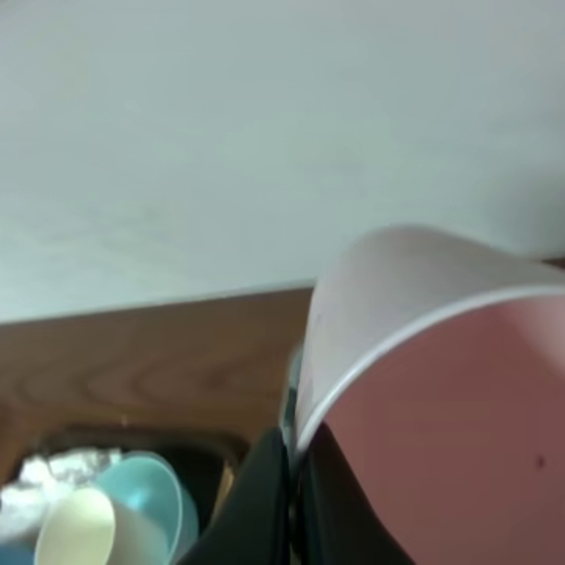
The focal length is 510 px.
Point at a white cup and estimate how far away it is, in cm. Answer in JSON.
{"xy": [94, 532], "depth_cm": 37.8}
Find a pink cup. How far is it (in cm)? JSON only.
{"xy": [531, 407], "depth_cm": 13.9}
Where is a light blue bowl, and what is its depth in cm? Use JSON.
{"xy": [140, 484], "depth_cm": 44.3}
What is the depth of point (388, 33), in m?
0.31
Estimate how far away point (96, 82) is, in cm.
38.2
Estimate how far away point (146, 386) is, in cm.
56.6
